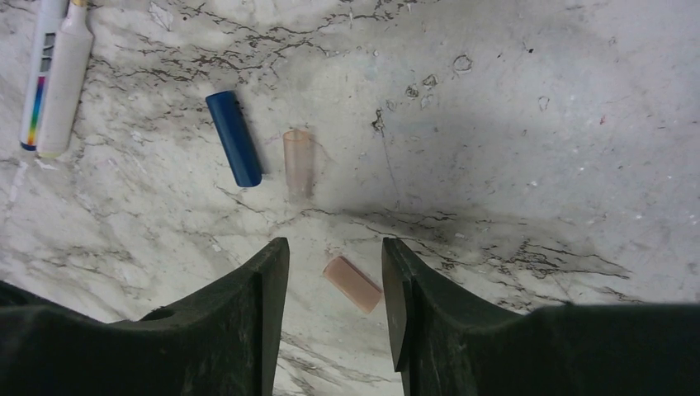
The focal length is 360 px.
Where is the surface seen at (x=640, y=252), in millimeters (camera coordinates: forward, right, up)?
(127, 104, -19)

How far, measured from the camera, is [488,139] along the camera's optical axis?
0.125 metres

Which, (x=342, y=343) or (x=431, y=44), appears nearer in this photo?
(x=431, y=44)

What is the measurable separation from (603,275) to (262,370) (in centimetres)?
12.9

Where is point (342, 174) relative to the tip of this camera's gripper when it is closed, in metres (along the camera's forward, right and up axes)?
(0.005, 0.003, 0.029)

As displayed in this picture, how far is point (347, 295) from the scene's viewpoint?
188 millimetres

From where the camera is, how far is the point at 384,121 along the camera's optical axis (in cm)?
13.5

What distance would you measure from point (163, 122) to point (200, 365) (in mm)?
149

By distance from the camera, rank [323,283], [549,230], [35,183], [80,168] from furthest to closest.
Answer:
[35,183]
[80,168]
[323,283]
[549,230]

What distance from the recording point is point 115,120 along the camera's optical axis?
0.185m

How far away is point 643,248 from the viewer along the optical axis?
0.126m

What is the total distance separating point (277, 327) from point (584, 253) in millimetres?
117

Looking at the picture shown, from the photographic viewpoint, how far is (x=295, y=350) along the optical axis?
24.1cm

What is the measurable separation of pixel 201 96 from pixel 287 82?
4.5 cm

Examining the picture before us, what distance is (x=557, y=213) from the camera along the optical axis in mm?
131

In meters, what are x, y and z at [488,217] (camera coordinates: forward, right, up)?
(0.141, 0.054, -0.007)

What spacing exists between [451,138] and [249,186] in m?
0.090

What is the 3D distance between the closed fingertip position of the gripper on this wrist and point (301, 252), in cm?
4.5

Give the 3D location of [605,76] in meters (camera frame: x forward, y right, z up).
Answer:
(0.104, 0.075, 0.037)

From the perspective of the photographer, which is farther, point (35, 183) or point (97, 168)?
point (35, 183)

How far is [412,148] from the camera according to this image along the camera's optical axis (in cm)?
13.7

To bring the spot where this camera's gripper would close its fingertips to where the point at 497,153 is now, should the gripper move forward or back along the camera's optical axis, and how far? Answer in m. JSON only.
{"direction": "back", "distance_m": 0.022}

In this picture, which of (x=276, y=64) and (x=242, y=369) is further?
(x=276, y=64)

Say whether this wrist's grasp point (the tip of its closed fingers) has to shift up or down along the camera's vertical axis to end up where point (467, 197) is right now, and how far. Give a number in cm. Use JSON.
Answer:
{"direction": "up", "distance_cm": 1.9}

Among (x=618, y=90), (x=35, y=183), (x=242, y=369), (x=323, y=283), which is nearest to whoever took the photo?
(x=242, y=369)

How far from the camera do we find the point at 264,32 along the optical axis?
0.436 ft

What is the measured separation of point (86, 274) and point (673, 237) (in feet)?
1.230
